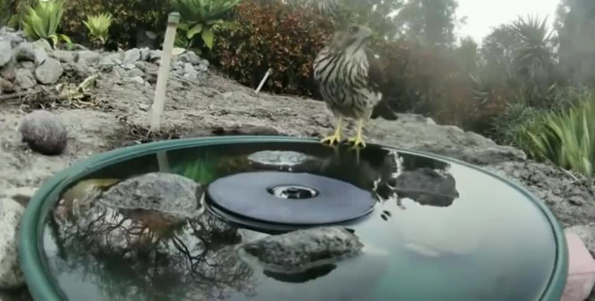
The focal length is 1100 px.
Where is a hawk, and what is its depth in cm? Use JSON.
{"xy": [351, 80], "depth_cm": 240.5}
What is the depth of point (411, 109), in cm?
345.2
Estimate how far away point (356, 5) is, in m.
3.059
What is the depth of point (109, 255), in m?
1.771
